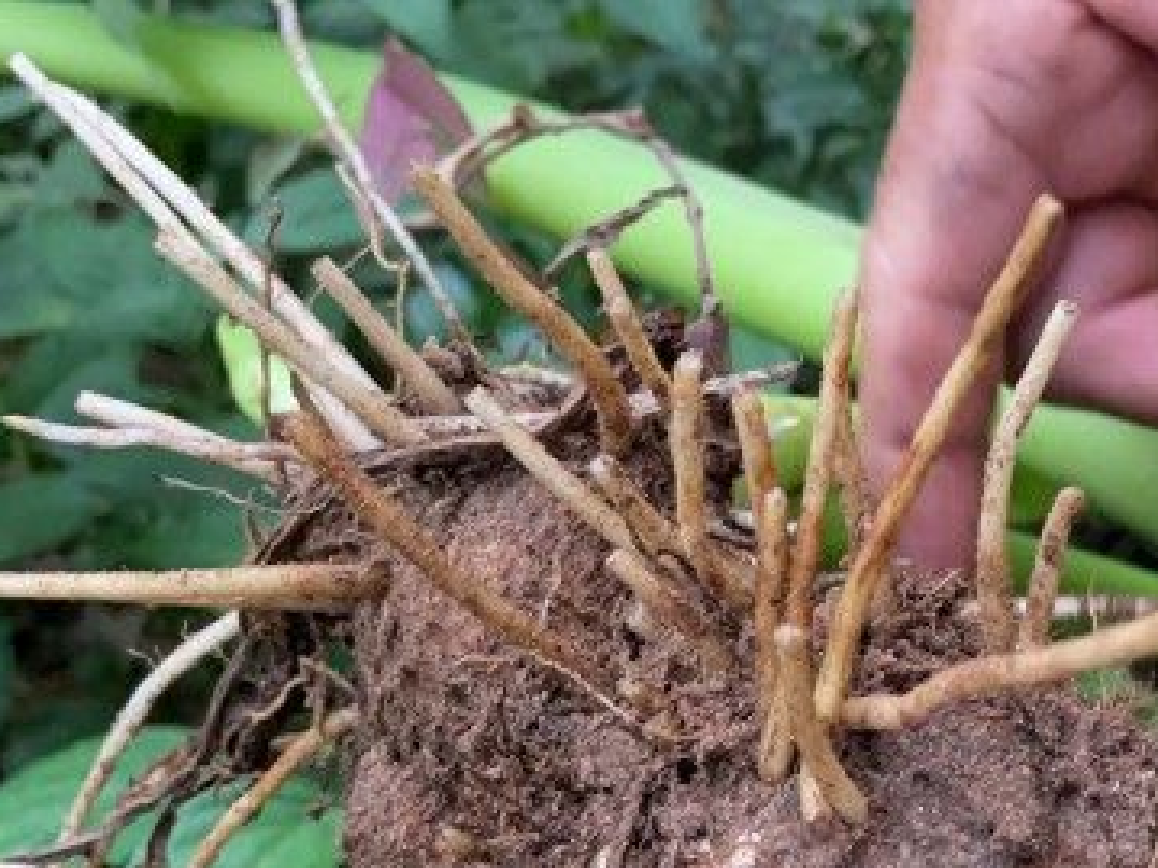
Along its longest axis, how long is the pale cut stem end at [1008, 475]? about 0.038 meters
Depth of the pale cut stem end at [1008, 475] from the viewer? about 0.316 meters
